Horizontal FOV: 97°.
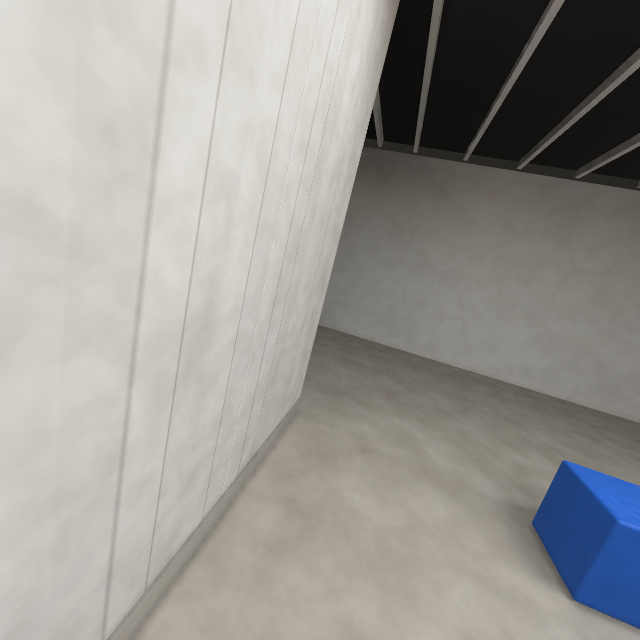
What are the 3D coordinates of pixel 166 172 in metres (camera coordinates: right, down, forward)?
(-0.340, -0.327, 0.630)

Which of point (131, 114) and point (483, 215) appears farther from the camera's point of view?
point (483, 215)

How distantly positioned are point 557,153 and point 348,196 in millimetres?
3787

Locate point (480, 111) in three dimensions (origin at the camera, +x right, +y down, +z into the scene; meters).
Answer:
(1.979, -2.571, 3.503)

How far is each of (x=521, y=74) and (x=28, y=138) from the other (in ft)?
13.155

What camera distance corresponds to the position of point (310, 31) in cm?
103.0

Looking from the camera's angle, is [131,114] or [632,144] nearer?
[131,114]

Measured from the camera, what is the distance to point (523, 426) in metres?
3.669

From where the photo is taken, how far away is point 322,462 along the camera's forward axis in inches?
83.42

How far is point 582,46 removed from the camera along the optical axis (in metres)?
2.353

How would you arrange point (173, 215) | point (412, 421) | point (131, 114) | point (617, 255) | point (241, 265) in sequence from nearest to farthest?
point (131, 114), point (173, 215), point (241, 265), point (412, 421), point (617, 255)

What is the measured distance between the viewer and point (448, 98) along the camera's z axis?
3412 millimetres

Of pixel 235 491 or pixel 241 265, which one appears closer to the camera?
pixel 241 265

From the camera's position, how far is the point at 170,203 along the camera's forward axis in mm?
664

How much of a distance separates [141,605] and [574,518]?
225.9cm

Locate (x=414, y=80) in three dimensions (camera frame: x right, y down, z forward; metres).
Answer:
(1.082, -2.741, 3.252)

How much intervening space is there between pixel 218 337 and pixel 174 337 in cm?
22.8

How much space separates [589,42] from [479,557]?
3907 mm

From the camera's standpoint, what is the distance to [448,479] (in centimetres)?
228.3

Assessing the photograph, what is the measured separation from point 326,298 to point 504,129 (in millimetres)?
3938

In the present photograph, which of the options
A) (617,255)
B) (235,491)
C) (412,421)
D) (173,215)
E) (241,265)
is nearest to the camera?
(173,215)

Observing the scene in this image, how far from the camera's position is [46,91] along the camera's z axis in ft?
1.331

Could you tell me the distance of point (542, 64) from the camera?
2.619 meters
